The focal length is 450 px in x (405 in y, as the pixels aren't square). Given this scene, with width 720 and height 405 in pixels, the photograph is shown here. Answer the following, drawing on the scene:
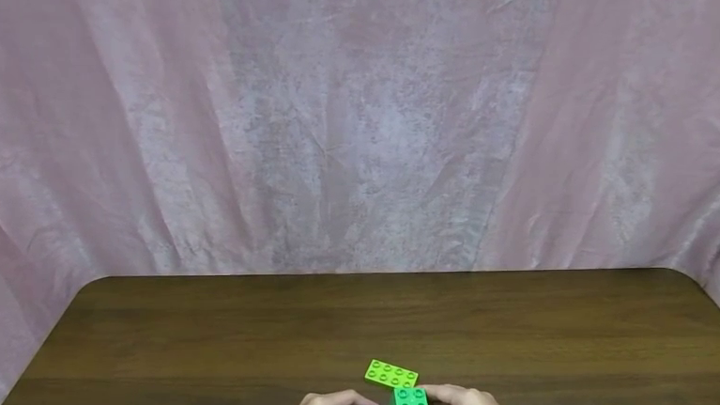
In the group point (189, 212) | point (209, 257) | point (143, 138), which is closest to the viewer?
point (143, 138)

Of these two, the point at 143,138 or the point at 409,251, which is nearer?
the point at 143,138

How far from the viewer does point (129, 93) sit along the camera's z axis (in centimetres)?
53.8

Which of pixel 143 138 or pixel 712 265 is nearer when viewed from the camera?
pixel 143 138

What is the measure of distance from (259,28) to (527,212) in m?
0.45

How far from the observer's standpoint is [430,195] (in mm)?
641

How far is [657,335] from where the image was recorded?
0.64m

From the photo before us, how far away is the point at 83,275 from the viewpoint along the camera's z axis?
2.409 ft

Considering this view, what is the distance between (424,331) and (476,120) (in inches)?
13.23

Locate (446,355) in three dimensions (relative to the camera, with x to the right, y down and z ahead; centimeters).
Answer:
(11.9, 23.3, 61.0)

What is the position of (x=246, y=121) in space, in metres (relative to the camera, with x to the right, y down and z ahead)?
(-0.138, -0.108, 0.558)

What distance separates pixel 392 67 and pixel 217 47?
0.19 m

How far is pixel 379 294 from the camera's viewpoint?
0.73 metres

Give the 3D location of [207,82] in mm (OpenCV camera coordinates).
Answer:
(-173, -150, 523)

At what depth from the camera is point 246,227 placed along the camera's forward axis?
683 millimetres

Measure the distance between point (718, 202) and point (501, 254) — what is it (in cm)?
30.6

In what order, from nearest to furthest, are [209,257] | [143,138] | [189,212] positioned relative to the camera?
[143,138]
[189,212]
[209,257]

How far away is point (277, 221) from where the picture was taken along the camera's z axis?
2.211 feet

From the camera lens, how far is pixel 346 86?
0.53 metres

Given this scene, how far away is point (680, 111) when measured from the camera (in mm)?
522

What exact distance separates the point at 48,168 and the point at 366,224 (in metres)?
0.45

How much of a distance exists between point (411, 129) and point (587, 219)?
32.3cm

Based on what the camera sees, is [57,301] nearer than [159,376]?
No
